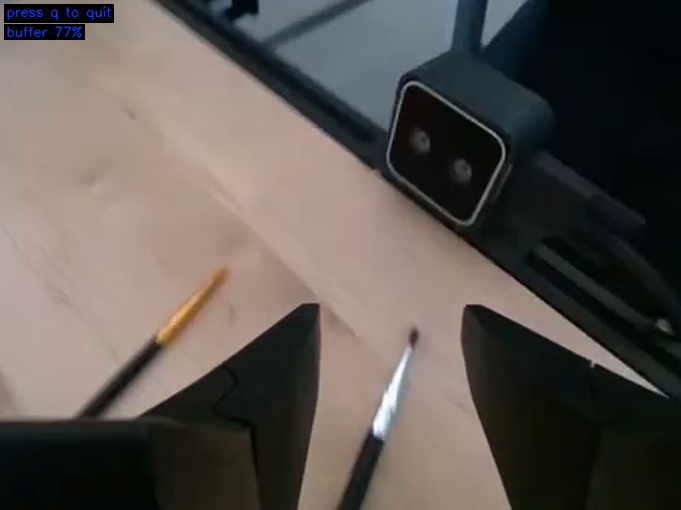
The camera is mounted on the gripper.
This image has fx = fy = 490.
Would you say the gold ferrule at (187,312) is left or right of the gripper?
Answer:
Left
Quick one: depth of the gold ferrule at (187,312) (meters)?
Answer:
0.167 meters
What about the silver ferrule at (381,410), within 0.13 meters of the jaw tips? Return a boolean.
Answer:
True
